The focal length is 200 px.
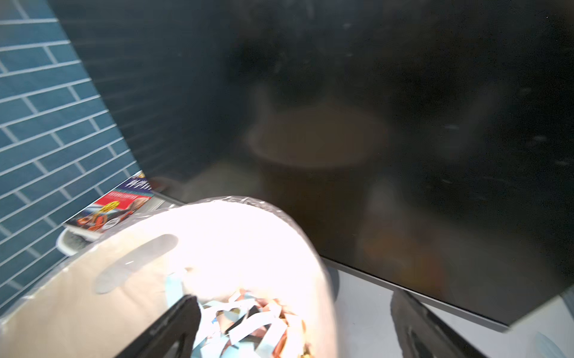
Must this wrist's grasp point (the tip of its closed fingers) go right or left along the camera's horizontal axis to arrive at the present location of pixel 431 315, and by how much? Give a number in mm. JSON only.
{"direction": "right", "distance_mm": 52}

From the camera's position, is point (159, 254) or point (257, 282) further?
point (257, 282)

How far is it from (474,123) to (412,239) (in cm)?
12.7

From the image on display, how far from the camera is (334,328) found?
138 mm

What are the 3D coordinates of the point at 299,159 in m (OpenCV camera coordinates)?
(0.012, -0.026, 0.228)

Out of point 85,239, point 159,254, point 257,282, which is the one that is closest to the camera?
point 159,254

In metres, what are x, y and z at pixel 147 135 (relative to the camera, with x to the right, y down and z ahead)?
(-0.231, -0.073, 0.328)

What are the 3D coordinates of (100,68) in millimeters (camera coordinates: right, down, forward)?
(-266, -153, 284)

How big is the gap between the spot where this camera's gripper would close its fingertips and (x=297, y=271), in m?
0.14

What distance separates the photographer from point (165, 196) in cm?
42.2

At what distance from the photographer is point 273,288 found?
1.022 feet

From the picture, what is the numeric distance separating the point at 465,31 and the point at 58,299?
380 mm

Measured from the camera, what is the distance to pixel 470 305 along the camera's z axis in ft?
0.78

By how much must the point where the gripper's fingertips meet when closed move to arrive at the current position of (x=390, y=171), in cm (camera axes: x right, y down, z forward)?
(9.6, -6.2, 9.7)

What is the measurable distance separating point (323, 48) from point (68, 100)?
2.308ft

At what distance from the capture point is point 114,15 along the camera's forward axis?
8.90 inches

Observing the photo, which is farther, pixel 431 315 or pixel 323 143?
pixel 323 143

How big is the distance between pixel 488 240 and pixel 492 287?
64 mm

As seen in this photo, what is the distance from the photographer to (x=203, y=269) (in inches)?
11.74

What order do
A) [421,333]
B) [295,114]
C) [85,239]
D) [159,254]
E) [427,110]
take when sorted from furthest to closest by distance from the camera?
1. [85,239]
2. [159,254]
3. [295,114]
4. [427,110]
5. [421,333]

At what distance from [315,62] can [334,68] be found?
0.056 feet

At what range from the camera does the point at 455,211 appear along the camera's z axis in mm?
187

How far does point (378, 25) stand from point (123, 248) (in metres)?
0.32

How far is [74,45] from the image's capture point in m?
0.28

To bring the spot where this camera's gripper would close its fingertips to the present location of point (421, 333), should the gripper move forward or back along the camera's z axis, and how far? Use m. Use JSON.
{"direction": "back", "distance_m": 0.022}

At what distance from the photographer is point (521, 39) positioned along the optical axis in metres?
0.12
